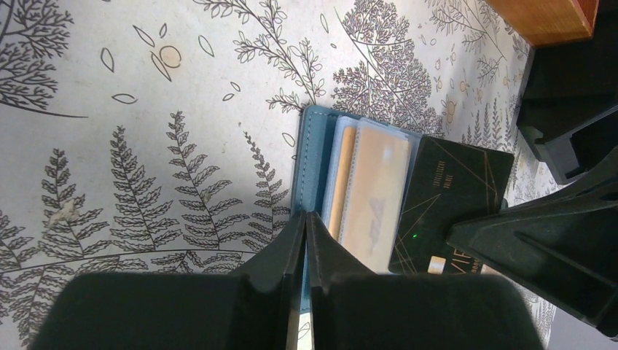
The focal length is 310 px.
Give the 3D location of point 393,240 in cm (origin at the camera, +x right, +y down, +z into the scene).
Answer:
(4.9, 3.7, 18.5)

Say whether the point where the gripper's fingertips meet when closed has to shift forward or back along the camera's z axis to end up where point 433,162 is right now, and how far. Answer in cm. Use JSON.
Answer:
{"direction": "forward", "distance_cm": 3.0}

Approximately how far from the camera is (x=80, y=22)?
9.2 cm

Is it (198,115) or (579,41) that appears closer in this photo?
(198,115)

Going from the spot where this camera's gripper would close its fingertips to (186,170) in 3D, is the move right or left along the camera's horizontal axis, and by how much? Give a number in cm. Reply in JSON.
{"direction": "left", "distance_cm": 4.4}

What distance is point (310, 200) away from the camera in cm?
15.2

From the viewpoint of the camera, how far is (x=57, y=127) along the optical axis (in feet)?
0.299

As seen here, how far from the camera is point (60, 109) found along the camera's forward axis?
0.091 meters

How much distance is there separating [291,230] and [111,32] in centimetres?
8.7

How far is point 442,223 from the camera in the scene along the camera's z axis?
18.4 cm

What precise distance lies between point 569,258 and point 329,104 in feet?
0.494

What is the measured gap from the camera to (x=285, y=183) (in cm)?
14.6

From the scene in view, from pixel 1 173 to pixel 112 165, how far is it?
0.026 metres

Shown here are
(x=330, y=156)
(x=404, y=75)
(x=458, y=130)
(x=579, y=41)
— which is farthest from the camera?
(x=579, y=41)

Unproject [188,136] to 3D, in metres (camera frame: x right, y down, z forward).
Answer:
(-0.045, -0.015, 0.115)

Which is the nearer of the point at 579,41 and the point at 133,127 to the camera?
the point at 133,127

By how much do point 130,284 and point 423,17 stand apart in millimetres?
223

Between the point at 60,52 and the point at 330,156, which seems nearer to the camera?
the point at 60,52

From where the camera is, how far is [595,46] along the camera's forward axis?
297 millimetres

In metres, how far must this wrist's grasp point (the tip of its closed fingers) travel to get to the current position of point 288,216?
0.008

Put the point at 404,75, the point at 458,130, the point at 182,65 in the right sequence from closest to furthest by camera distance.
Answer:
the point at 182,65, the point at 404,75, the point at 458,130

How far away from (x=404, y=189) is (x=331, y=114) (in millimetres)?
66

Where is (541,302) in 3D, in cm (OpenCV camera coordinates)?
(36.6, 19.6, 49.1)

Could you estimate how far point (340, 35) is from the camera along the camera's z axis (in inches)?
6.18

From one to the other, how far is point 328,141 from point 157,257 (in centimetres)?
8.7

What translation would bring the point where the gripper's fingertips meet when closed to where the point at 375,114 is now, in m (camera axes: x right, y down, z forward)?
(0.040, -0.056, 0.032)

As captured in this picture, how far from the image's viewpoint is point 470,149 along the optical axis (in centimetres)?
17.5
